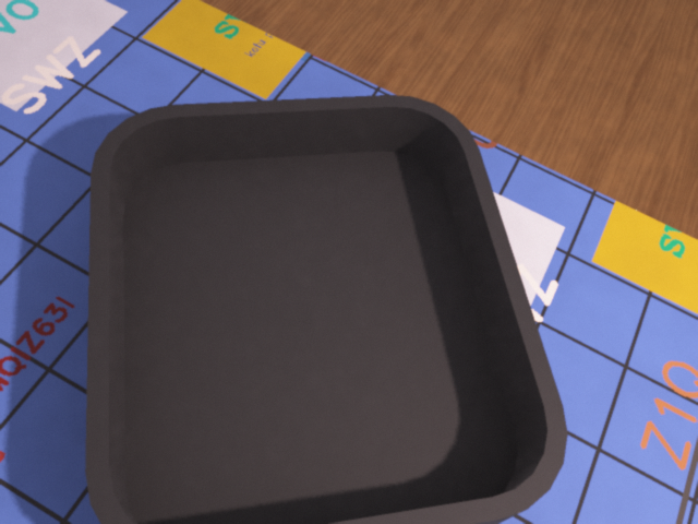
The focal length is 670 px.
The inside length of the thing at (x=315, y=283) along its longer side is 7 in.
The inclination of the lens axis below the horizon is 60 degrees.
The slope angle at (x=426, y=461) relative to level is 0 degrees.
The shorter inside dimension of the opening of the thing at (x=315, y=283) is 6 in.
